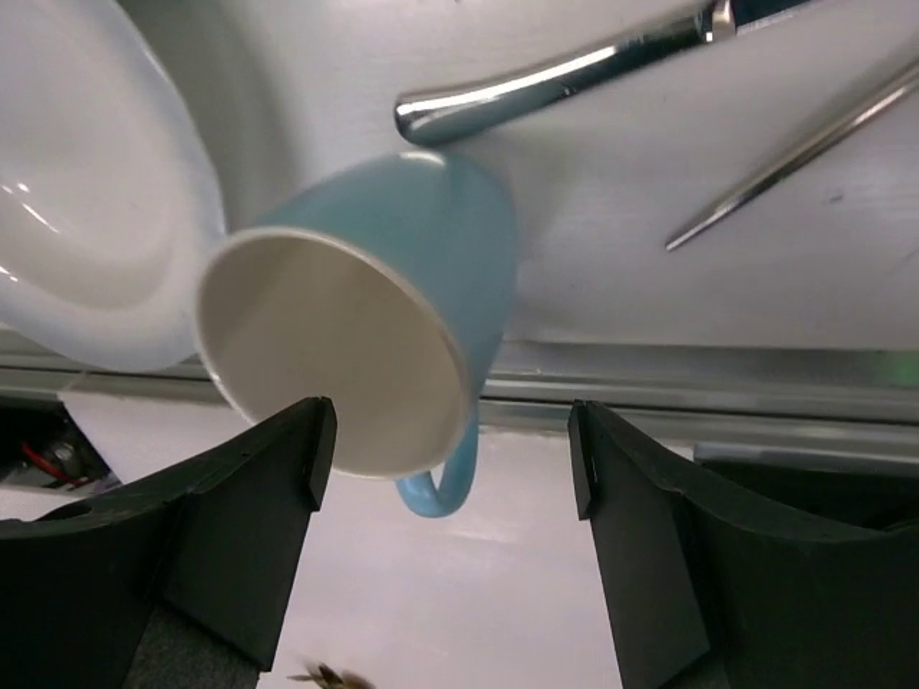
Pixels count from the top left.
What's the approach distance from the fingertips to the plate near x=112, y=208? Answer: 15 centimeters
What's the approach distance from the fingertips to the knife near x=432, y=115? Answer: 11 centimeters
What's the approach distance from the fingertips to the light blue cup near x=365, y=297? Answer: 6 centimeters
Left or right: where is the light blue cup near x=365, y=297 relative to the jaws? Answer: Left
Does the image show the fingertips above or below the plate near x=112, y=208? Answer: Below
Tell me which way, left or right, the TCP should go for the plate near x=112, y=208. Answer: Left
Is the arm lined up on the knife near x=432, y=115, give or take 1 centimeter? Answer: Nope
